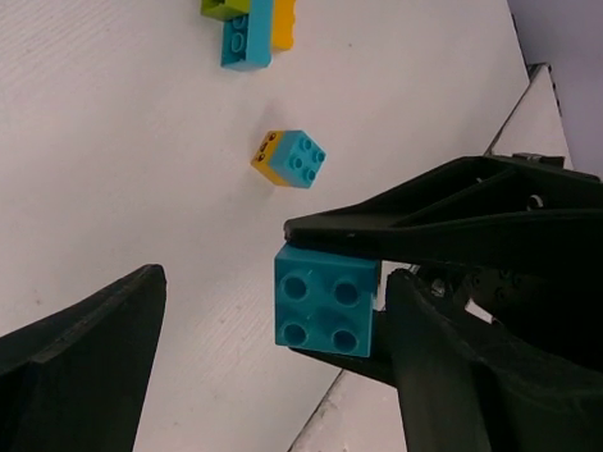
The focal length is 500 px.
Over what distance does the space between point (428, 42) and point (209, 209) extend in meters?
0.302

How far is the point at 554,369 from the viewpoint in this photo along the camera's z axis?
2.99 inches

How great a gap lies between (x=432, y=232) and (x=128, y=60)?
0.797 feet

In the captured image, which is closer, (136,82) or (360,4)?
(136,82)

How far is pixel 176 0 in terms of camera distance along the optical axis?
32.3cm

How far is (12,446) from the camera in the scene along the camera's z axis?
0.069m

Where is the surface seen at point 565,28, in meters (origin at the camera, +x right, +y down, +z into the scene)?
(0.343, -0.256, 0.648)

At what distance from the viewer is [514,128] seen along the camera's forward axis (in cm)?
65.3

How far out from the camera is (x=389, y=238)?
5.88 inches

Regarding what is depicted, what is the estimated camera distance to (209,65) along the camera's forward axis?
0.346m

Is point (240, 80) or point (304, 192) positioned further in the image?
point (304, 192)

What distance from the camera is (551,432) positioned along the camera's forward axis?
5.5cm

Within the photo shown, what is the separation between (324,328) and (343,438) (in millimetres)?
384

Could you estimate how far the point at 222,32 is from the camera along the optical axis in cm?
34.9

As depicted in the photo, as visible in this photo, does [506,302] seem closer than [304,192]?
Yes

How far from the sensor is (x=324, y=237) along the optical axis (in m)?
0.159

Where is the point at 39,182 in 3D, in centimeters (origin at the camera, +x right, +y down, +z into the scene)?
(-15.0, -2.5, 28.2)

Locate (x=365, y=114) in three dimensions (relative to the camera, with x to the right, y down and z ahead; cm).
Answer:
(5.9, -10.2, 46.0)

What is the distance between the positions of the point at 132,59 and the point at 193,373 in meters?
0.223

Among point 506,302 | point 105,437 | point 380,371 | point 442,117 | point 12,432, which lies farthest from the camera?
point 442,117

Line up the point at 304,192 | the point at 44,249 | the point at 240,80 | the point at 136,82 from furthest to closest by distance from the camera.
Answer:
the point at 304,192
the point at 240,80
the point at 136,82
the point at 44,249

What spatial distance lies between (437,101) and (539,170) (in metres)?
0.399

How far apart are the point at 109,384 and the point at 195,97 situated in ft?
0.881
